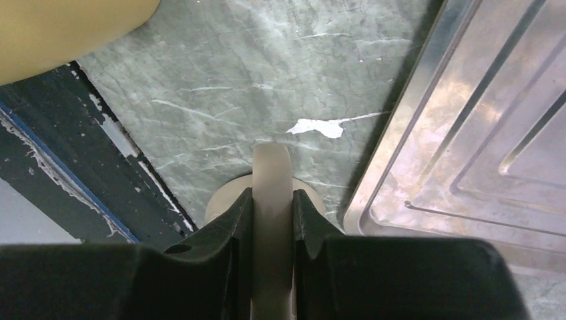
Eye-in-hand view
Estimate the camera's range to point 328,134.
17.8 centimetres.
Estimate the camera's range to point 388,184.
19.8 centimetres.
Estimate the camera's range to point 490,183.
19.1 centimetres.
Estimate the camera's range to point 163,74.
16.1 centimetres.
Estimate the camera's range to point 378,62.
14.8 centimetres.
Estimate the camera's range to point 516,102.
15.5 centimetres.
